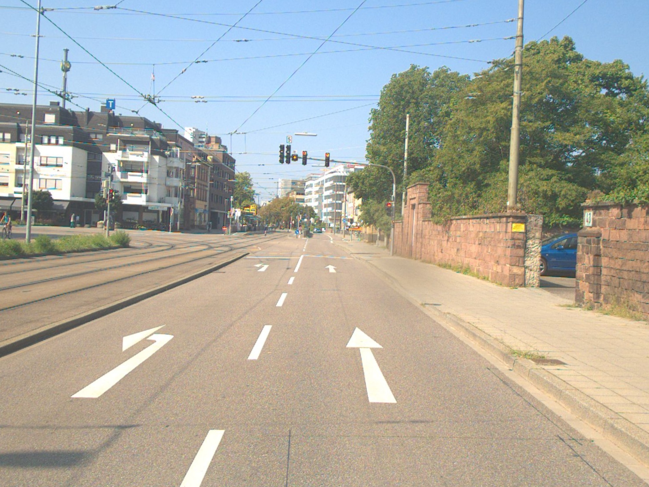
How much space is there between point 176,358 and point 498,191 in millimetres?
20584

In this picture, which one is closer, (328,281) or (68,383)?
(68,383)

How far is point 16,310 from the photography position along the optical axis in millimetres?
12440

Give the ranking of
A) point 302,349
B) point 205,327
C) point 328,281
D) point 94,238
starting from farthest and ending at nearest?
point 94,238 → point 328,281 → point 205,327 → point 302,349

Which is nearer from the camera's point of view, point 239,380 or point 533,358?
point 239,380

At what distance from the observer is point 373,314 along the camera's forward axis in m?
13.4

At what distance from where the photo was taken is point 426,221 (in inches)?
1362

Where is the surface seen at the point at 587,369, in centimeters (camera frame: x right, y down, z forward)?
(283, 129, 769)

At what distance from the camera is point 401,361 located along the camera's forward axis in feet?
28.0

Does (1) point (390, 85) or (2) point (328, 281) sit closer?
(2) point (328, 281)

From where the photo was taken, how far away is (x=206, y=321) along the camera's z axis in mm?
12284

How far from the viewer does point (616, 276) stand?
13.4m

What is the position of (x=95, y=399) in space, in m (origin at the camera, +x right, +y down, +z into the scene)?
(-2.11, 1.37, 6.56)

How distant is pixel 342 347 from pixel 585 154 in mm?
41429

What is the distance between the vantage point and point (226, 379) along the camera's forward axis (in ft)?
24.9

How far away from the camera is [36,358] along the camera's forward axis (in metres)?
8.47

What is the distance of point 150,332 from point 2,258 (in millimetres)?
15396

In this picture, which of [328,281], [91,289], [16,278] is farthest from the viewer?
[328,281]

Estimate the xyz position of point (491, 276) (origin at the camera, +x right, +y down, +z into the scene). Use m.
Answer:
(5.06, 0.95, 21.68)

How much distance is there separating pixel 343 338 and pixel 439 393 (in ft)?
11.8

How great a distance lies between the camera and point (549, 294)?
708 inches

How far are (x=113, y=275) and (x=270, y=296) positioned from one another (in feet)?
20.8

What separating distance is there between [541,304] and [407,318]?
399cm
